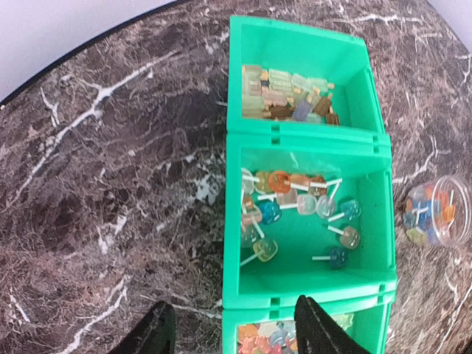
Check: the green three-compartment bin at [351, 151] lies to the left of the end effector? Nope.
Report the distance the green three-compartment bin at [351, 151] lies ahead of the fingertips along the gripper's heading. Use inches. 4.7 inches.
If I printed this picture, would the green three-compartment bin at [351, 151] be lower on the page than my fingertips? Nope.
